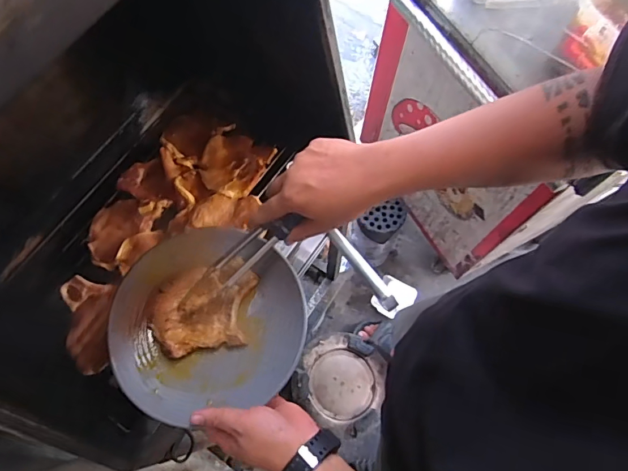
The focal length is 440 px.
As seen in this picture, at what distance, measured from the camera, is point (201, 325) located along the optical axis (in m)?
0.549

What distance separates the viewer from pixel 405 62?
109.9cm

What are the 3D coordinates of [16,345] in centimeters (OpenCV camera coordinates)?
(-44.5, 16.5, 62.9)

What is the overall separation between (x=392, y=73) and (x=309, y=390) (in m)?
0.896

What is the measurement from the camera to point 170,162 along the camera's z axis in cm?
78.2

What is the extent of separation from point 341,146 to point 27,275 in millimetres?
588

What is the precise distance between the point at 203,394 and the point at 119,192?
1.403 feet

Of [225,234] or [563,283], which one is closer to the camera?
[563,283]

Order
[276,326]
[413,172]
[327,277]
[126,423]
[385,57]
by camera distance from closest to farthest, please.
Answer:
[413,172] < [276,326] < [126,423] < [385,57] < [327,277]

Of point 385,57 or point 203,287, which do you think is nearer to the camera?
point 203,287

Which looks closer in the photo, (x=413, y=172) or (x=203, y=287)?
(x=413, y=172)

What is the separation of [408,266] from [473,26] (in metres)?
0.988

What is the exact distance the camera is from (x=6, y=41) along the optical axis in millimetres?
206

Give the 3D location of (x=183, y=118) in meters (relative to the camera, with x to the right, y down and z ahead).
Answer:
(-0.256, -0.228, 0.839)

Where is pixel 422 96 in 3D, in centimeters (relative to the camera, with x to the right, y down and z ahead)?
(26.7, -34.7, 111.3)

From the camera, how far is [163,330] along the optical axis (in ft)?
1.785

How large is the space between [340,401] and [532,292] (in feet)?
3.320

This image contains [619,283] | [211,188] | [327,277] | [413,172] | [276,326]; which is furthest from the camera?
[327,277]

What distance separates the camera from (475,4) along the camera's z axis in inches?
34.56

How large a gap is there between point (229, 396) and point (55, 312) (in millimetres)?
384

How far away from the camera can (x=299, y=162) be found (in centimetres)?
47.5

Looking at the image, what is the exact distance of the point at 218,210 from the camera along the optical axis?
74.3cm

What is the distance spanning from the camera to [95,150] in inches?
30.40
